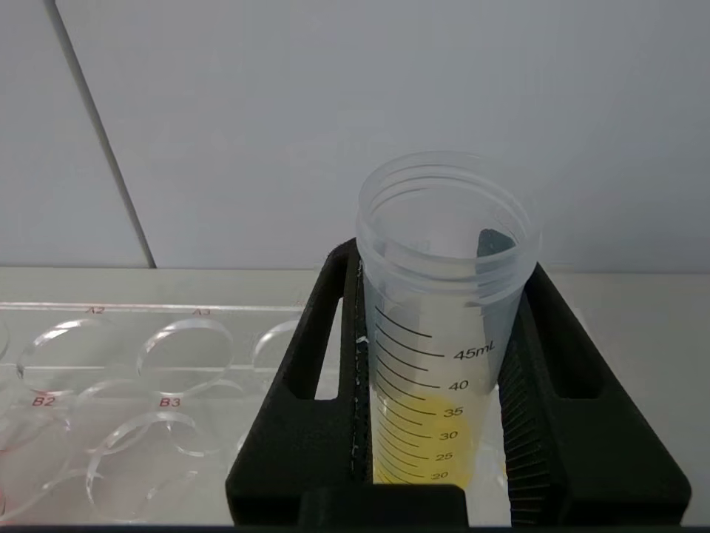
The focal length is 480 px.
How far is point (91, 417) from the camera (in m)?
0.207
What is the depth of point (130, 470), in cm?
19.1
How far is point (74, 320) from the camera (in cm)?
25.6
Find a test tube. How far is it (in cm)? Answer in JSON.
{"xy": [475, 272], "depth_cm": 9.8}
